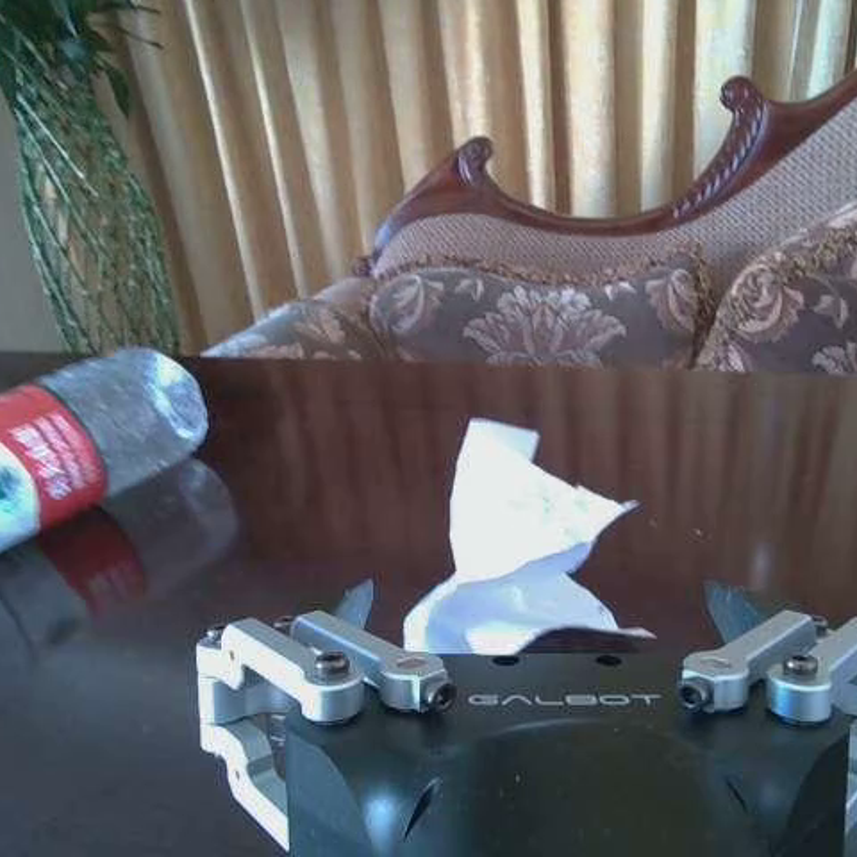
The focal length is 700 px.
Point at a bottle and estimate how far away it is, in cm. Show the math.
Location: (59, 454)
Edge pixels: (23, 386), (84, 510)
Size in the image = √((84 − 23)² + (510 − 386)²) = 138 px
Real size ≈ 6.2 cm
Depth = focal length × real size / size in the image = 700 × 6.2 / 138 = 31.4 cm
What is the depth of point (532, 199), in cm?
208.5
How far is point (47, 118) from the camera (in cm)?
163.4
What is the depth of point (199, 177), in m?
2.359
